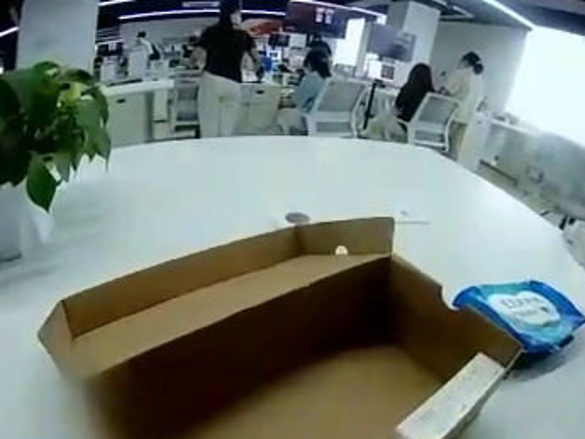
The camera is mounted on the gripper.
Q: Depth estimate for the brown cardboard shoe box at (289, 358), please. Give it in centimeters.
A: 29.3 centimeters or so.
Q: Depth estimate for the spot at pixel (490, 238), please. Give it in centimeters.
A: 60.4 centimeters or so.
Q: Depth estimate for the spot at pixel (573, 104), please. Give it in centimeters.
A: 330.7 centimeters or so.
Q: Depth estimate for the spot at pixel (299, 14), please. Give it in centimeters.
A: 278.2 centimeters or so.
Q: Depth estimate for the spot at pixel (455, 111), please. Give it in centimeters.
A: 287.4 centimeters or so.
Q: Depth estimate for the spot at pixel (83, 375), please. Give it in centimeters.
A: 18.1 centimeters or so.
